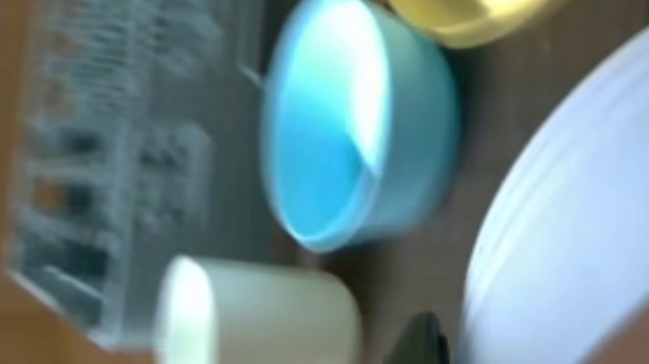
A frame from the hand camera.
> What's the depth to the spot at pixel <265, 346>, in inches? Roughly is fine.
15
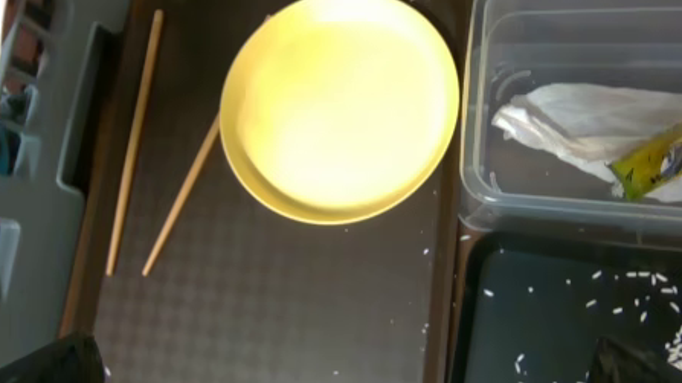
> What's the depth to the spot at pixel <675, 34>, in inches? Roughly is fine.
12
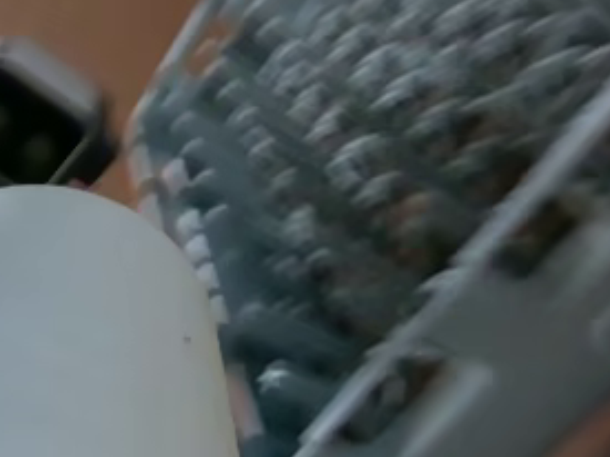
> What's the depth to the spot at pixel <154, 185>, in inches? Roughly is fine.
24
